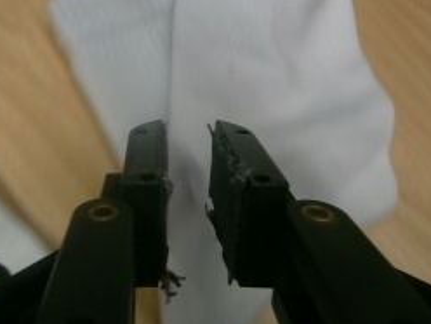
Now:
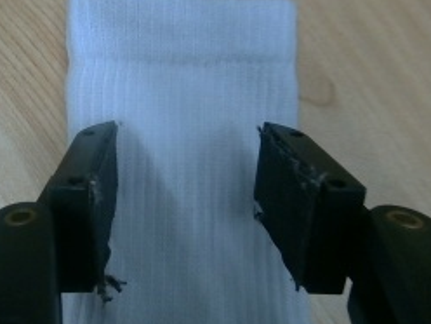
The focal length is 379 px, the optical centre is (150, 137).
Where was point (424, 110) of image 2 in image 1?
out of view
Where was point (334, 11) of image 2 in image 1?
[367, 53]
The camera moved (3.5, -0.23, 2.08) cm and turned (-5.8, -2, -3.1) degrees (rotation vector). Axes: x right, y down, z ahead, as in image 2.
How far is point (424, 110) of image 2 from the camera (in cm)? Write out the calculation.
In image 1: out of view, so can't triangulate
Depth ≈ 12.5 cm
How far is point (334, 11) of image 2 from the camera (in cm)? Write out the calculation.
In image 1: (367, 53)
Lens distortion: small
Without the rotation = (367, 53) rotated by (5.8, 2, 3.1) degrees = (397, 22)
Parallax in x = 397 − 334 = 63 px
Pixels from centre = 397 − 150 = 247 px
Depth = (focal length × move right − pixels from centre × move ahead) ÷ parallax = (379 × 3.5 − 247 × 2.08) ÷ 63 = (1326.5 − 513.76) ÷ 63 = 812.74 ÷ 63 = 12.9 cm
